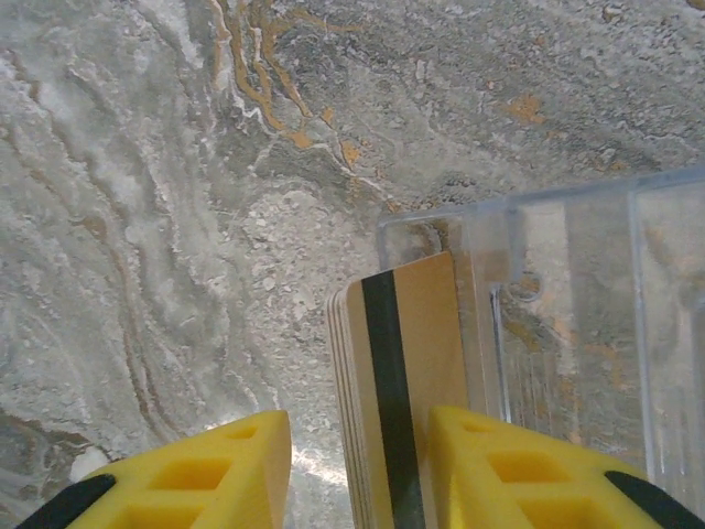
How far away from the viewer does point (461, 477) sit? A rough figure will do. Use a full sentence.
The camera sees point (461, 477) at a depth of 7 centimeters.
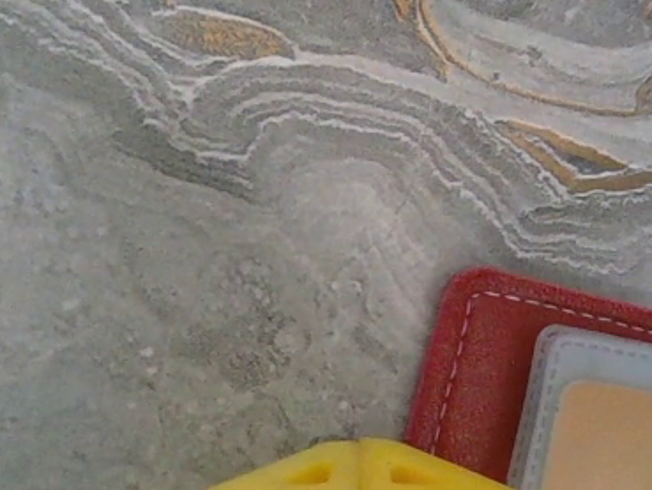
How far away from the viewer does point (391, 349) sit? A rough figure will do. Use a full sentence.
The camera sees point (391, 349) at a depth of 9 centimeters.
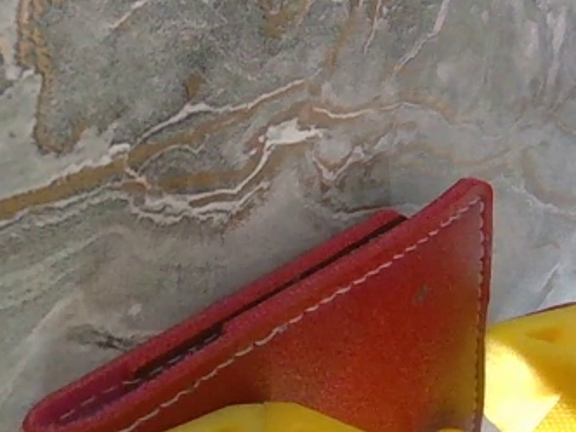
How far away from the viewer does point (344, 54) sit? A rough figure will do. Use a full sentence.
The camera sees point (344, 54) at a depth of 10 centimeters.
